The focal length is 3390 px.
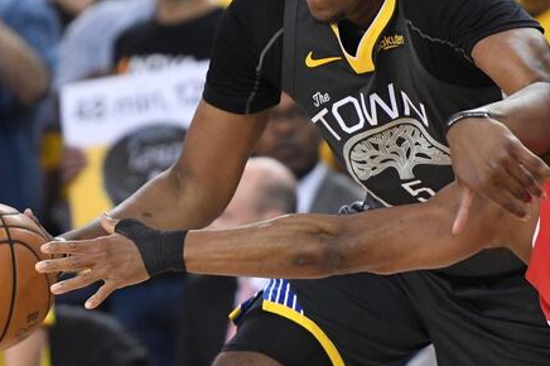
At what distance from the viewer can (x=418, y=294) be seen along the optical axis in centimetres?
938

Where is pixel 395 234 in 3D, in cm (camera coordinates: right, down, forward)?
(28, 12, 778)

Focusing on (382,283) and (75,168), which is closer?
(382,283)

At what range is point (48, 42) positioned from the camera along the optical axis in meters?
17.3

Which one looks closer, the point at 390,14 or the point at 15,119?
the point at 390,14

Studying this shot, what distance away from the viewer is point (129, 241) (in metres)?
7.70

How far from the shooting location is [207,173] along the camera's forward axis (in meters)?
9.55

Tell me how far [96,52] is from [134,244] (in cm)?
909

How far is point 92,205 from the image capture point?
15242 millimetres

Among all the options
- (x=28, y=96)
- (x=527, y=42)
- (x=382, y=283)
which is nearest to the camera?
(x=527, y=42)

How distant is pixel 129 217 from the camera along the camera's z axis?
886 cm

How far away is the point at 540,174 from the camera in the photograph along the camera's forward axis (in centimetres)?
713

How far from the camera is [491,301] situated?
9.24 m

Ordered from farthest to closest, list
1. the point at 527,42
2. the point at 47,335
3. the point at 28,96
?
the point at 28,96
the point at 47,335
the point at 527,42

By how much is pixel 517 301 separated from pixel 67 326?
14.9 feet

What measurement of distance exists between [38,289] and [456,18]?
1250mm

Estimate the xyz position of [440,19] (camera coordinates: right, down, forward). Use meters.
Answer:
(0.41, -0.41, 8.45)

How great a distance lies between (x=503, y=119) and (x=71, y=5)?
1116cm

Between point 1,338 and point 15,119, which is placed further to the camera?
point 15,119

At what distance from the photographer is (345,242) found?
7.81 m

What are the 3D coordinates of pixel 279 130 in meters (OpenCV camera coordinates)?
(0.02, -0.23, 14.64)

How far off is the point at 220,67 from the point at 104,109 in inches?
241

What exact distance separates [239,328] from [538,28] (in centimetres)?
161
